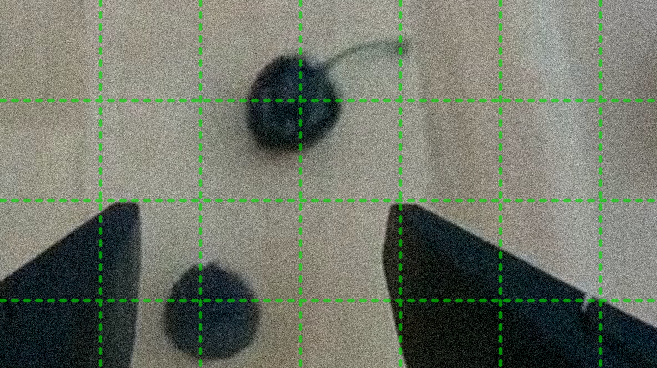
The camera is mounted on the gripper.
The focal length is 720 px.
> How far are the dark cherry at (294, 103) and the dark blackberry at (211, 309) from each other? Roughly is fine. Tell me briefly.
Roughly 5 centimeters in a straight line.
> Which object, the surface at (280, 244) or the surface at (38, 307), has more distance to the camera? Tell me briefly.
The surface at (280, 244) is farther.
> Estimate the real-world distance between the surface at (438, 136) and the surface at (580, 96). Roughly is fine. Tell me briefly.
approx 5 centimeters
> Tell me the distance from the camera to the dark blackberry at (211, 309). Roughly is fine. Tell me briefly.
The dark blackberry at (211, 309) sits about 17 centimeters away.
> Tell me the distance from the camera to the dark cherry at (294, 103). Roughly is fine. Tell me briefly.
Depth: 18 centimeters.
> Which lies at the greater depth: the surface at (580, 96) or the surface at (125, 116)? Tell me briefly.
It would be the surface at (580, 96).
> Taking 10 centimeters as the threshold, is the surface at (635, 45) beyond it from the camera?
yes
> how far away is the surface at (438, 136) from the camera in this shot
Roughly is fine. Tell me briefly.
Estimated at 21 centimeters.
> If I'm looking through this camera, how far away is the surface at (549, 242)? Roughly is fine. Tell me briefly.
That's 21 centimeters.
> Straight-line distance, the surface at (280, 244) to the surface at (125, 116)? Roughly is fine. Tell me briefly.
Straight line: 5 centimeters.
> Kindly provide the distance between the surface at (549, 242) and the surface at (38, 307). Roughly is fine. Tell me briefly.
Approximately 16 centimeters.
